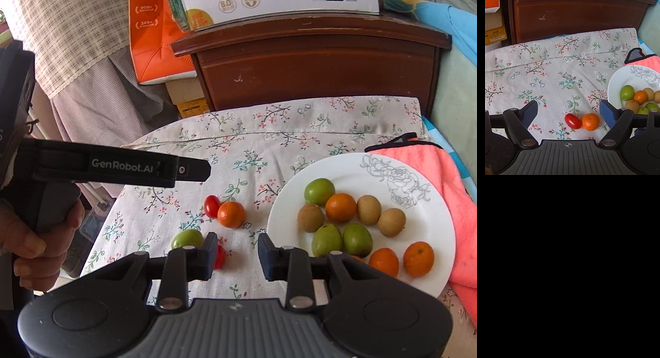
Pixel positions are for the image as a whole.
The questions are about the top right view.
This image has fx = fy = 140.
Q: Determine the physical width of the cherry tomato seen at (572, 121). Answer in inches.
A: 0.8 in.
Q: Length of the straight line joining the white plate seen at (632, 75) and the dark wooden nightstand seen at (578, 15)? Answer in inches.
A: 7.8 in.
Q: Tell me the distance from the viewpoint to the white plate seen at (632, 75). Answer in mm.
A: 299 mm.
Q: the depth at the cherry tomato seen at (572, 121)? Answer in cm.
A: 20.3 cm.
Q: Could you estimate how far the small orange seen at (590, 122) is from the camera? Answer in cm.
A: 19.8 cm.
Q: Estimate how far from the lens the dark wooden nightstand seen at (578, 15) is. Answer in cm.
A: 32.6 cm.
